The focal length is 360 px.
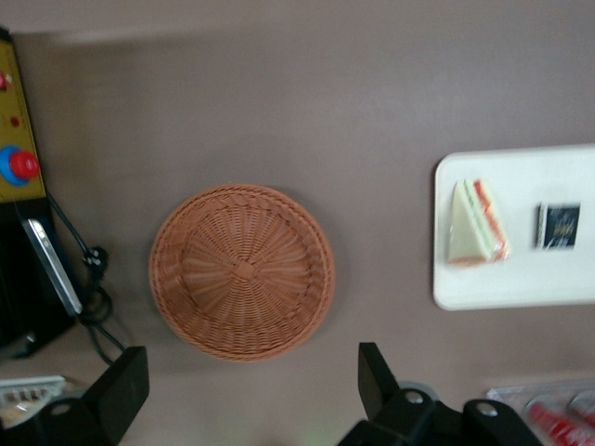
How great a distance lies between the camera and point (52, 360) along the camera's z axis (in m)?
0.66

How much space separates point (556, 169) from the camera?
0.59 meters

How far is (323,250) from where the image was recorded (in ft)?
1.83

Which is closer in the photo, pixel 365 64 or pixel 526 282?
pixel 365 64

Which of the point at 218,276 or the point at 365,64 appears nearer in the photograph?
the point at 365,64

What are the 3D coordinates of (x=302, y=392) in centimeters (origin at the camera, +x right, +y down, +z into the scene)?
(0.5, 30.9, 67.2)

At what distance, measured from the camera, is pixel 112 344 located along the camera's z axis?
0.65 m

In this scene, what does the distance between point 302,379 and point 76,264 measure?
0.45 metres

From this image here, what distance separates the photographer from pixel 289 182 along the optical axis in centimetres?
59.8

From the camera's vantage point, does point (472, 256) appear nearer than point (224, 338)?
Yes

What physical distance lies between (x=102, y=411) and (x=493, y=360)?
714 mm

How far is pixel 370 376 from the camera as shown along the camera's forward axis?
126 mm

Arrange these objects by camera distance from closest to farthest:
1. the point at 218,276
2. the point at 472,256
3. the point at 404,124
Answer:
the point at 472,256, the point at 404,124, the point at 218,276

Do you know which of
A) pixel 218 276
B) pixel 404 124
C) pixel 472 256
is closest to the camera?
pixel 472 256

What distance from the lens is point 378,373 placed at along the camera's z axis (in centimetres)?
12.1

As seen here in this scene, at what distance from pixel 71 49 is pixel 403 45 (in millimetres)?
519

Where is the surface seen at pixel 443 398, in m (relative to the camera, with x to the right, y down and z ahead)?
(0.270, 0.320, 0.674)

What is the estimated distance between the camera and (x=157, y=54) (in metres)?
0.56

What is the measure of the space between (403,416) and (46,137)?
0.69 meters

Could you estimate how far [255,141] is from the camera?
586 millimetres

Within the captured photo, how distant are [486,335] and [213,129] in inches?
23.63

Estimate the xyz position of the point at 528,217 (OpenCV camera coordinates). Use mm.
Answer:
(388, -17, 609)

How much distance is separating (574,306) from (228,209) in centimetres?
63.1
